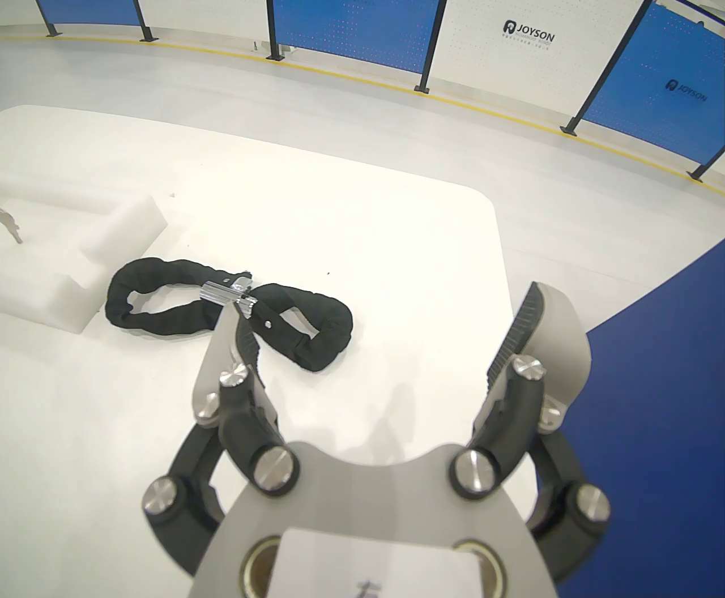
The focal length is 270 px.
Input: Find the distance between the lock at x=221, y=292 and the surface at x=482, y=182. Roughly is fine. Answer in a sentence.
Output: As the crow flies, the lock at x=221, y=292 to the surface at x=482, y=182 is 1.8 m.
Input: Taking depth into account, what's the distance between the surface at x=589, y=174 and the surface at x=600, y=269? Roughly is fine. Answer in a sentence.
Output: The distance of the surface at x=589, y=174 from the surface at x=600, y=269 is about 1.1 m.
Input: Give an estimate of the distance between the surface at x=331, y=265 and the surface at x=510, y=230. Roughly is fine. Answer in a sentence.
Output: Between the surface at x=331, y=265 and the surface at x=510, y=230, the distance is 1.4 m.
